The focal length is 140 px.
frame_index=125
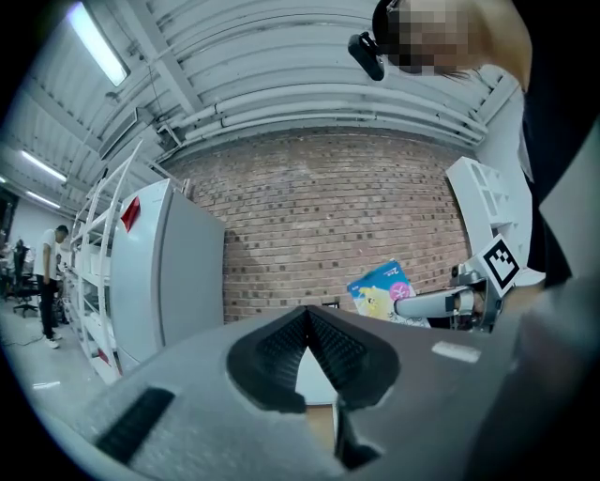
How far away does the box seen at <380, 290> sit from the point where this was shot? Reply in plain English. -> Roughly 7.5 in.
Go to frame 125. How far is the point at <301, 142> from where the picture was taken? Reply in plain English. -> 47.4 in, roughly.
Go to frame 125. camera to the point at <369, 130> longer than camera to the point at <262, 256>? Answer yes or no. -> yes
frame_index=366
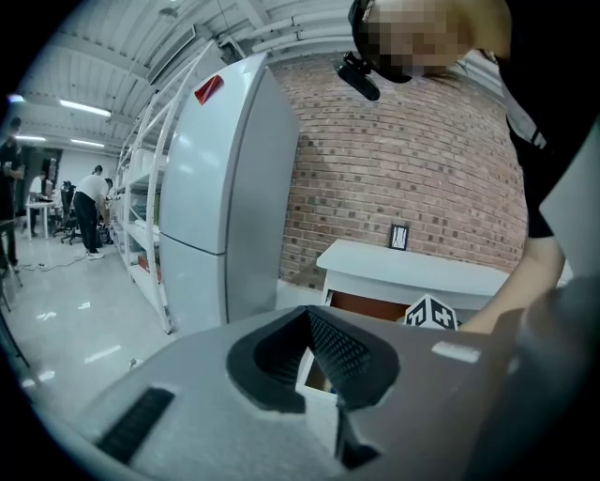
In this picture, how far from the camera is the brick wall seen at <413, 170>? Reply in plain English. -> I'd say 28.0 in.
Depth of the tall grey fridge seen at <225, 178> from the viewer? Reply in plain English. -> Somewhere near 15.4 in.
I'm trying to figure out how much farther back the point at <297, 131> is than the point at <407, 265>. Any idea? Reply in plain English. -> Roughly 15.4 in farther from the camera.
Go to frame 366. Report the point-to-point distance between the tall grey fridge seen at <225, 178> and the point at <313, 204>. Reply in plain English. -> Straight line: 24.3 in.
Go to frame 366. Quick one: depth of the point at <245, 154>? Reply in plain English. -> Roughly 17.8 in.
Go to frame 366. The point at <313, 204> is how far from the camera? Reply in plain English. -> Approximately 36.4 in.
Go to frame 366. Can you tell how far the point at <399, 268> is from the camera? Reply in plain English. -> Close to 15.0 in.
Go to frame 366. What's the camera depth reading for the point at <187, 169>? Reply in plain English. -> The point at <187, 169> sits about 17.0 in away.
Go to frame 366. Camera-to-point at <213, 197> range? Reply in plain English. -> That's 15.8 in.
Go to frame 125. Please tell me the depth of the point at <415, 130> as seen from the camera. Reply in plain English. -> About 46.2 in from the camera.
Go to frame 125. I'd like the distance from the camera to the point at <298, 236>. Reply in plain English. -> It's 39.0 in away.
